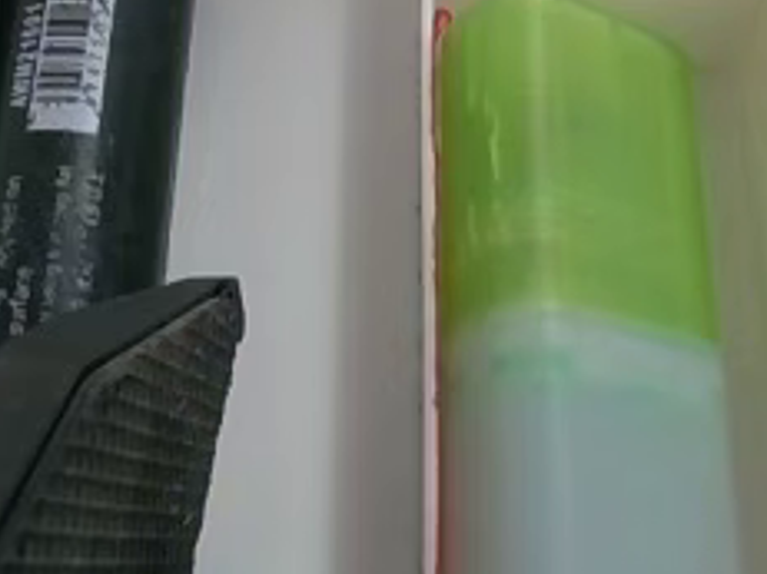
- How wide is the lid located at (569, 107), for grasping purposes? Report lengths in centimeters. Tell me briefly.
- A gripper closing on the lid located at (569, 107) needs an opening of about 2.6 cm.
